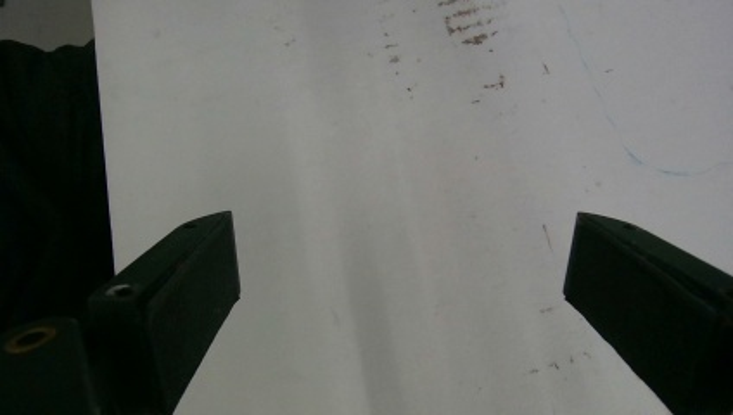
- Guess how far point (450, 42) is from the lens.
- Somewhere near 24.0 centimetres.
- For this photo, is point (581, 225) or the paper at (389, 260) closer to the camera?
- Looks like point (581, 225).
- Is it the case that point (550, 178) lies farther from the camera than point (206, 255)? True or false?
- True.
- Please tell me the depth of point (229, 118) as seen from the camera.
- About 22.8 centimetres from the camera.
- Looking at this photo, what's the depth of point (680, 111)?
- Somewhere near 22.8 centimetres.
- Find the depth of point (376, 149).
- Approximately 22.3 centimetres.
